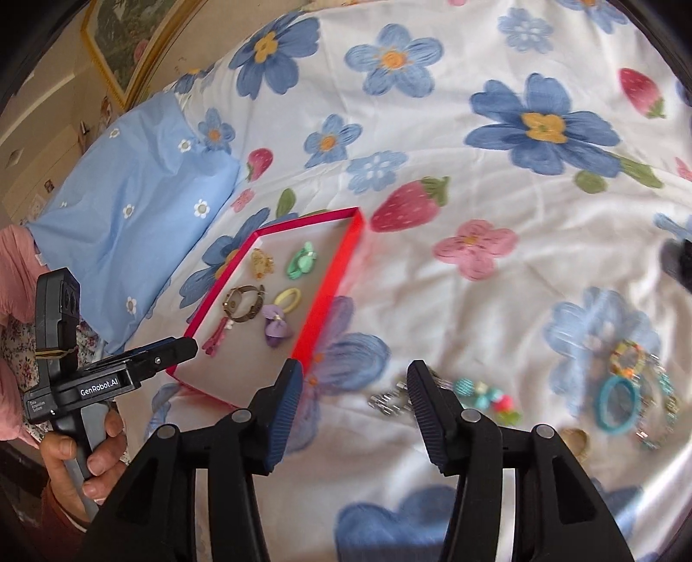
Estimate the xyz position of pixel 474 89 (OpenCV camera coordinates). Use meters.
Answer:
(0.217, -0.366, 0.325)

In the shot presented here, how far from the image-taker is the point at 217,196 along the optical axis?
24.97 inches

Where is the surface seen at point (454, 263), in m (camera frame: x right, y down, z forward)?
(0.098, -0.032, 0.240)

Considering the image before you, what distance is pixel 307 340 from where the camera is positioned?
241 mm

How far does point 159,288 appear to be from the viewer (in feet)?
1.80

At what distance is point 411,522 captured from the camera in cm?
10.3

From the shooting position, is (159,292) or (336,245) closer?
(336,245)

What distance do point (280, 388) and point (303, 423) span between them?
0.12 meters

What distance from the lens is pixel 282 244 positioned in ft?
1.36

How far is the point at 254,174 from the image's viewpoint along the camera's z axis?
2.109 ft

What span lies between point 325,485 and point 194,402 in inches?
7.60

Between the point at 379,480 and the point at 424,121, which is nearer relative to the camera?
the point at 379,480

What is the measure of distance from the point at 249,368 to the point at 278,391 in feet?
0.67

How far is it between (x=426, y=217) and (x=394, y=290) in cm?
11.3

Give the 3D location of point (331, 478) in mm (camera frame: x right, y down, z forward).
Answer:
(-13, 119, 144)

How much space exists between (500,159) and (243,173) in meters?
0.67

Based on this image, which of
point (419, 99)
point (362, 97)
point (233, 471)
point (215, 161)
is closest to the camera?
point (233, 471)

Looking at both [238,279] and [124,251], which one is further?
[124,251]

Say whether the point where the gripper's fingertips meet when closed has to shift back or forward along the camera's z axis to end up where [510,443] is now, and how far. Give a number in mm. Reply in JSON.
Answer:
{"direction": "back", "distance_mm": 66}

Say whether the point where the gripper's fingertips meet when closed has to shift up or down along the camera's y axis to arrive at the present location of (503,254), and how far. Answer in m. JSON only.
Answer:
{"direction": "up", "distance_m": 0.076}

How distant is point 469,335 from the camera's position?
18.8cm

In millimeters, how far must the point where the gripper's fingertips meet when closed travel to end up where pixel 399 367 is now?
80

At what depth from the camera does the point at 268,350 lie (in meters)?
0.28

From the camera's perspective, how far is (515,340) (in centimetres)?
16.5

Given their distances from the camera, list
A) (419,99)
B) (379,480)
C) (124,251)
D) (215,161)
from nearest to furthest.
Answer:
1. (379,480)
2. (419,99)
3. (124,251)
4. (215,161)

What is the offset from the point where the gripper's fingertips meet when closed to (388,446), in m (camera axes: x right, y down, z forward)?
(0.023, 0.061, 0.024)

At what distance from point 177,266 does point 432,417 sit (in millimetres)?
700
